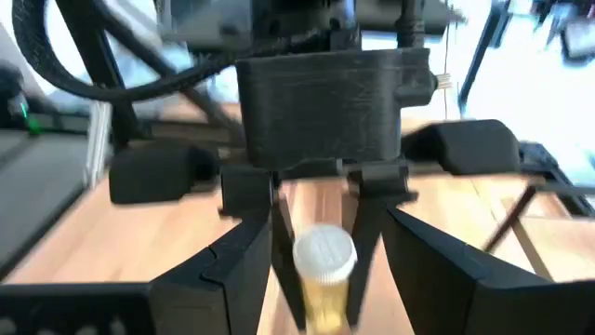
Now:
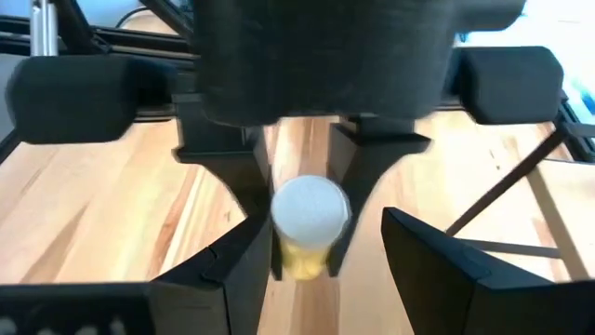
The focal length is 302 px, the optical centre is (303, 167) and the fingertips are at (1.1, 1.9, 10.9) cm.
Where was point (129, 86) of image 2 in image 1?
[191, 161]
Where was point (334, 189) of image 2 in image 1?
[342, 232]
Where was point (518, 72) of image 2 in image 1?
[477, 135]
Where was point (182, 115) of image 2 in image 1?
[225, 183]
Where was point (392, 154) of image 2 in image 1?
[387, 205]
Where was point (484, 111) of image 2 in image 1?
[453, 163]
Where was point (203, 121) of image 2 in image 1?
[240, 186]
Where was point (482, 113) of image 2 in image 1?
[453, 164]
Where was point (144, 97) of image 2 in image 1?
[199, 174]
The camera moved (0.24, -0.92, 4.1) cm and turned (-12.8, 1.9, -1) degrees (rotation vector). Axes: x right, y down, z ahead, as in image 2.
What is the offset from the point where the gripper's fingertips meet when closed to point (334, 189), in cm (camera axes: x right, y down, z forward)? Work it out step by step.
Same point in image 1: (342, 232)
Lens distortion: small
Corrected for the turn = (342, 232) rotated by (12.8, -1.9, 1) degrees = (331, 164)
Shift in y = 164 - 189 = -25 px
Pixels from centre = 164 - 167 = -3 px
Depth = (focal length × move down - pixels from centre × move ahead) / shift = (302 × (-0.92) - (-3) × 4.1) / (-25) = (-277.84 - (-12.3)) / (-25) = -265.54 / (-25) = 10.6 cm
Right of the camera = (x - centre x) × depth / focal length = (334 - 303) × 10.6 / 302 = 1.1 cm
Down from the camera = (y - centre y) × depth / focal length = (189 - 167) × 10.6 / 302 = 0.8 cm
Offset = (right, down, depth) - fingertips = (1.1, 0.8, 10.6) - (1.1, 1.9, 10.9) = (0.0, -1.1, -0.3) cm
Is that point where the fingertips would close? maybe
